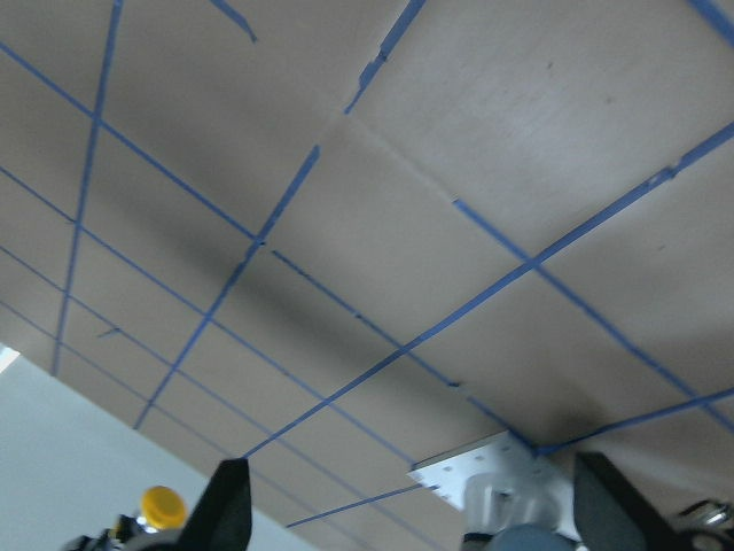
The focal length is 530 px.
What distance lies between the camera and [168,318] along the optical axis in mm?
910

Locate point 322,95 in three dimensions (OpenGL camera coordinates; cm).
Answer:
(-4.4, 17.0, -50.5)

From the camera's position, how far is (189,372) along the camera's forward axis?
3.342 feet

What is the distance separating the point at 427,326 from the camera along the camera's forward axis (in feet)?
2.191

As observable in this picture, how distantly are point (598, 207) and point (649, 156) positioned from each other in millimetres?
62

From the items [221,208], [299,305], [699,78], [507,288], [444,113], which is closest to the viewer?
[699,78]

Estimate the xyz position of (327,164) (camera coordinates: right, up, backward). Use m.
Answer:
(-0.044, 0.116, -0.557)

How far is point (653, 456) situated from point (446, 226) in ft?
1.335

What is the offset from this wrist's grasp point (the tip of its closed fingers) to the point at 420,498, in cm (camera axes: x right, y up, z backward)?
(8.4, -36.1, -84.1)

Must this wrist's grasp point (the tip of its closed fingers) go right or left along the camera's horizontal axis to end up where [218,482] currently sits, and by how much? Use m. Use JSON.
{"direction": "left", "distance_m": 0.049}

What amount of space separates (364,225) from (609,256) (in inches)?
9.95

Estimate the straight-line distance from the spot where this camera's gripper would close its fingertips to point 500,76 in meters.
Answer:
0.359

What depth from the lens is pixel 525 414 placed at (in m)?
0.712

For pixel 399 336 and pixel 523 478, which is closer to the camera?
pixel 399 336

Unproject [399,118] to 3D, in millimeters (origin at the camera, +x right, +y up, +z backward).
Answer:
(28, 144, -490)

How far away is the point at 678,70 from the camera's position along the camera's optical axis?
0.380 m

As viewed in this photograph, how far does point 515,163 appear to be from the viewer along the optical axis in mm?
475

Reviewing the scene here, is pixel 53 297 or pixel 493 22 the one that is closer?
pixel 493 22

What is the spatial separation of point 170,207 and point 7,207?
36.6 cm

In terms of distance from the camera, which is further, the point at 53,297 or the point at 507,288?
the point at 53,297

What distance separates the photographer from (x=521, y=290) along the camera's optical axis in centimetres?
57.1

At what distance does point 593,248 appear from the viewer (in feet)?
1.649

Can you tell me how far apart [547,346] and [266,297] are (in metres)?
0.383

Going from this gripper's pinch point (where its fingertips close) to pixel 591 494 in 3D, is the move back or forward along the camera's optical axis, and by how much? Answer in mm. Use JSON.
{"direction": "back", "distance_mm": 24}

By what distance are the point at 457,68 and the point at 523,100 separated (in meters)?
0.060

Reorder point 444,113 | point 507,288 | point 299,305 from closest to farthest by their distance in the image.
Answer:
point 444,113, point 507,288, point 299,305

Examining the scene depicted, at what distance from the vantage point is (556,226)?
1.649 feet
